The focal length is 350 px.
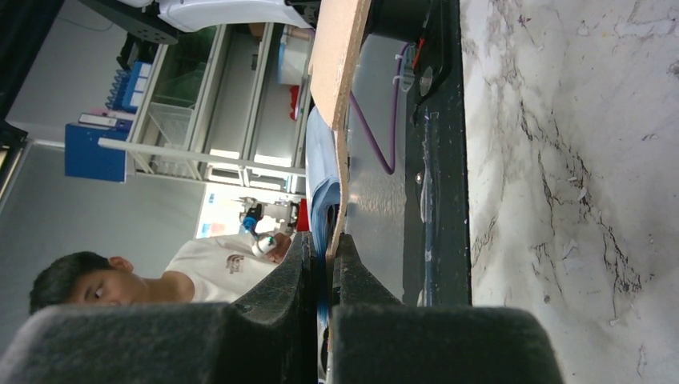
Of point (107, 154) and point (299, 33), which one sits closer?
point (107, 154)

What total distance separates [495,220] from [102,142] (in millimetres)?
2187

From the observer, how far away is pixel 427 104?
36.3cm

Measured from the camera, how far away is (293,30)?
2.473 m

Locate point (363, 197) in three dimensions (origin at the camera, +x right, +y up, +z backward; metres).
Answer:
(0.039, -0.006, -0.619)

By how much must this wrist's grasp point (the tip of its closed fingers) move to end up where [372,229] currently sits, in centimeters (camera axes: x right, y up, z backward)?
(5.2, -3.4, -37.0)

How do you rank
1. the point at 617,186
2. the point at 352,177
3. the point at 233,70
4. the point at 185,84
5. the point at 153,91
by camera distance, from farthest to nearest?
1. the point at 233,70
2. the point at 185,84
3. the point at 153,91
4. the point at 352,177
5. the point at 617,186

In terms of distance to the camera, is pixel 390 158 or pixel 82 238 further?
pixel 82 238

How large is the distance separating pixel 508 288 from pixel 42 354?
214 millimetres

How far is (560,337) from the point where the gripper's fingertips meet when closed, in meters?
0.117

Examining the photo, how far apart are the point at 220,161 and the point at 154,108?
0.533 meters

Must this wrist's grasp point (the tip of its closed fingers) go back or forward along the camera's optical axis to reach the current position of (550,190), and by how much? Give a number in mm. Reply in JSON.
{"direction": "forward", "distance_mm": 29}

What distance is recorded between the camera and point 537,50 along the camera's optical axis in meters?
0.203

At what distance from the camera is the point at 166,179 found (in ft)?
8.034

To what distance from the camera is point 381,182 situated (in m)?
0.506

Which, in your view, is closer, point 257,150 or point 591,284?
point 591,284

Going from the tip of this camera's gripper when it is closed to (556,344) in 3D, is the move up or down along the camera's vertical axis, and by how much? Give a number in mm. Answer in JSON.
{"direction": "down", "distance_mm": 52}

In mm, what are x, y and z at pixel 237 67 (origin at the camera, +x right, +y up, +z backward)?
(-740, 900, -2458)

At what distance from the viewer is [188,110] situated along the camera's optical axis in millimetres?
2145

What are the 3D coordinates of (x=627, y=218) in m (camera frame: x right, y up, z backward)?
(0.113, -0.010, -0.135)

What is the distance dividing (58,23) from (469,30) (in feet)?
10.725

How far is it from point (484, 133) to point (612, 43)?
10.1 cm

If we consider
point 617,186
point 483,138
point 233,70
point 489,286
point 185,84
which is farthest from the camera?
point 233,70

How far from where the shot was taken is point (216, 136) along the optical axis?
91.40 inches

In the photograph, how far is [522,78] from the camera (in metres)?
0.213

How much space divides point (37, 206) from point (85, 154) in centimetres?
82.6

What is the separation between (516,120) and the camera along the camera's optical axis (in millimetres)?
215
